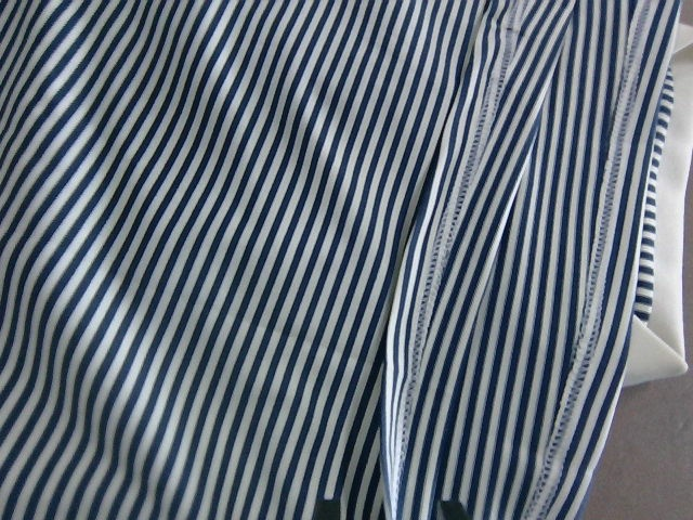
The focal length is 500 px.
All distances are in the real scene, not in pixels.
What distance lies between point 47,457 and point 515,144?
21.6cm

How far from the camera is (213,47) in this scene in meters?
0.22

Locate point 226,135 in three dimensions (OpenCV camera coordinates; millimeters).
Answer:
(-50, -51, 208)

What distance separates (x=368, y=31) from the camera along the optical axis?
0.23 metres

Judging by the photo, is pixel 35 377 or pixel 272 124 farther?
pixel 272 124

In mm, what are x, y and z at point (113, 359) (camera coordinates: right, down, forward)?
(-82, 35, 174)

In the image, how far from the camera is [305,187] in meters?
0.21

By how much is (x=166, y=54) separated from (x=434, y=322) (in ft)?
0.52

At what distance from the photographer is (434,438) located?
0.618 feet

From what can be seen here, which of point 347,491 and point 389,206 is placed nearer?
point 347,491

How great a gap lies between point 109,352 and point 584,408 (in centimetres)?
17.7

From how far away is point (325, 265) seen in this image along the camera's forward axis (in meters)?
0.20

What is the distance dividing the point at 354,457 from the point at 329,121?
13.6cm

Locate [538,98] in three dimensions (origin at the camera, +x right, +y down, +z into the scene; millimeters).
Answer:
(86, -72, 225)

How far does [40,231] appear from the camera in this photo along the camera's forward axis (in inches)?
7.17

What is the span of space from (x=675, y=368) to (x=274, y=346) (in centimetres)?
16.2

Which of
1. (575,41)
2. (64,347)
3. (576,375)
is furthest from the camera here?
(575,41)

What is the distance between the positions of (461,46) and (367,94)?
53 mm

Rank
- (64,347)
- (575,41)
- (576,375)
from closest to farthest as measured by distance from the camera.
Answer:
(64,347) < (576,375) < (575,41)

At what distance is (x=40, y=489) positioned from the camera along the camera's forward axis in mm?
163

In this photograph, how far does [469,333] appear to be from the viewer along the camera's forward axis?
0.20 metres

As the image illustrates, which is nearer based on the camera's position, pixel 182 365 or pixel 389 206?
pixel 182 365

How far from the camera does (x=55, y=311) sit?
0.572 feet
